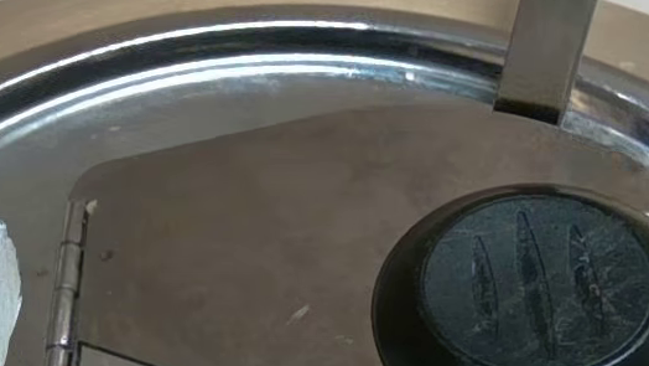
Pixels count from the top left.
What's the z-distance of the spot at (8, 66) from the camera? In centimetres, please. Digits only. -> 19.3
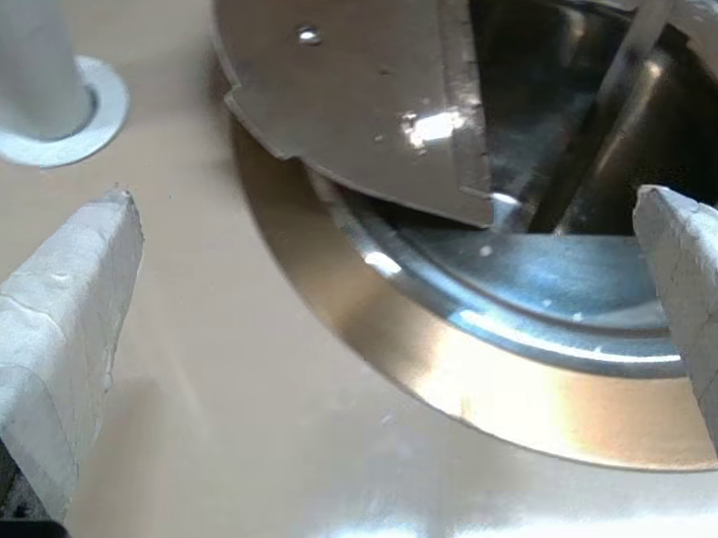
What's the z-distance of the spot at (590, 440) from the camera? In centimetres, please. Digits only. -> 22.7
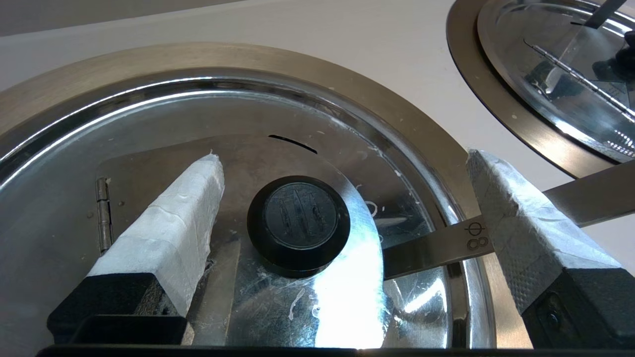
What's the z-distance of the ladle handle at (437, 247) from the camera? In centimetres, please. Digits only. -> 14.0
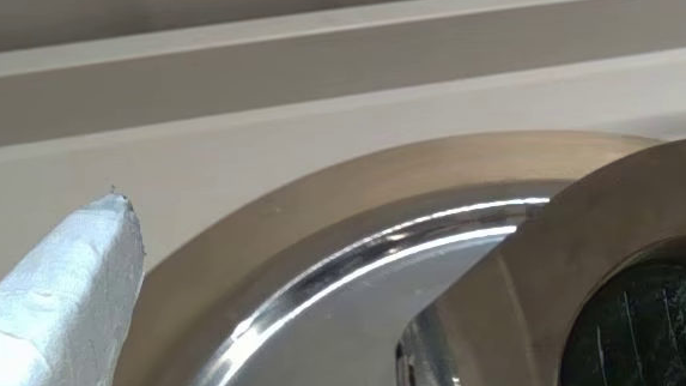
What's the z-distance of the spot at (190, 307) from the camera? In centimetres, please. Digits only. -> 21.3
